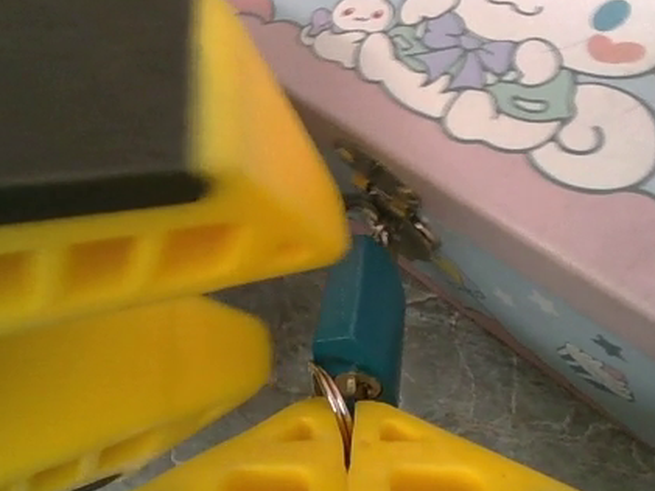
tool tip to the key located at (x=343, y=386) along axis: 0.5 cm
